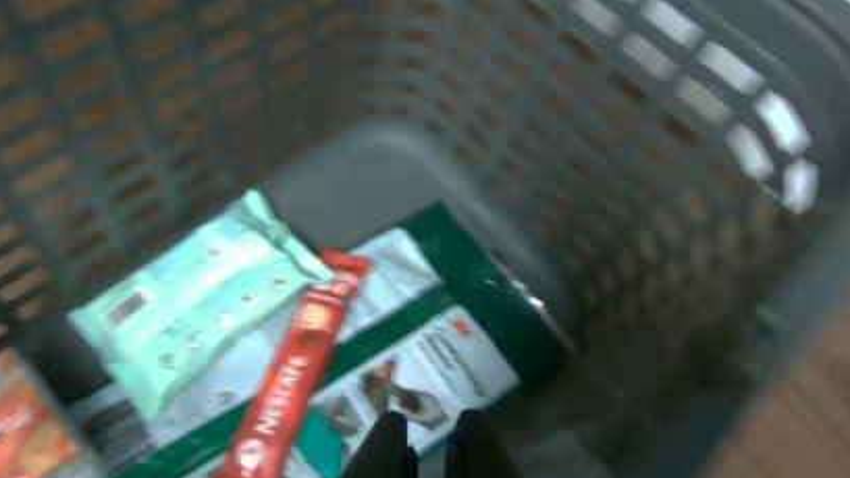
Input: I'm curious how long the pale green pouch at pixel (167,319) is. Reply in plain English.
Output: I'd put the pale green pouch at pixel (167,319) at 5.2 inches.
